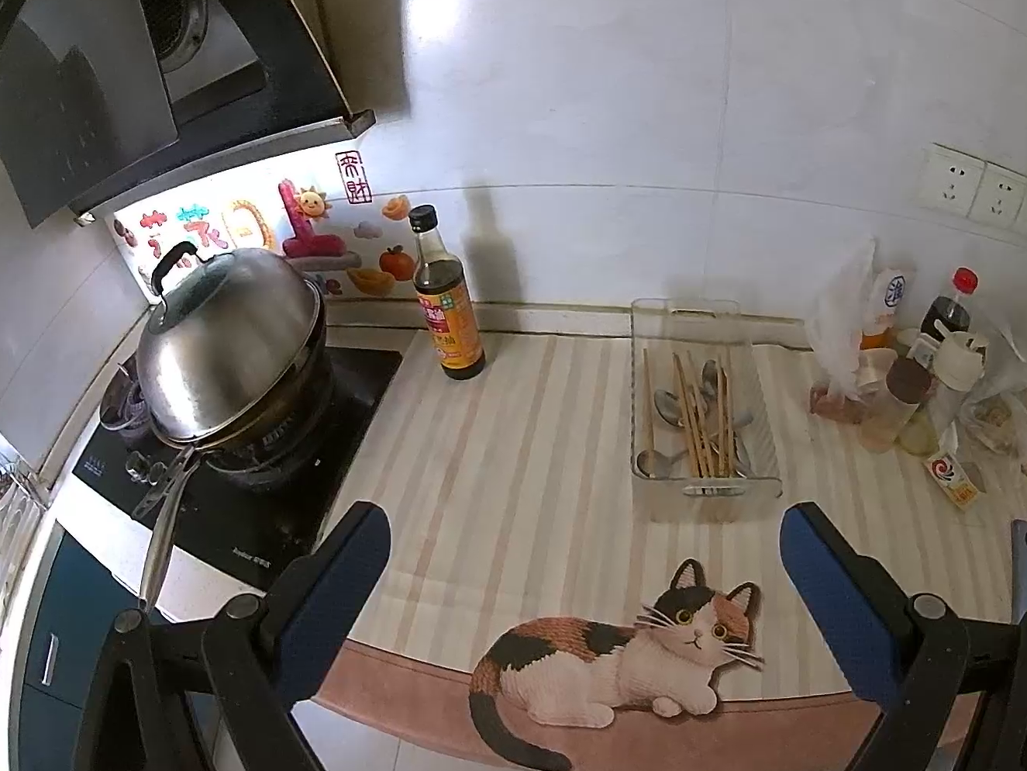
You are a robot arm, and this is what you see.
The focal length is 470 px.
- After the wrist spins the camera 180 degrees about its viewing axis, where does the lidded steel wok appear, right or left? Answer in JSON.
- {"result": "right"}
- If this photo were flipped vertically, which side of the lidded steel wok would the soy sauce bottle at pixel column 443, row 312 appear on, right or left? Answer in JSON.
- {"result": "right"}
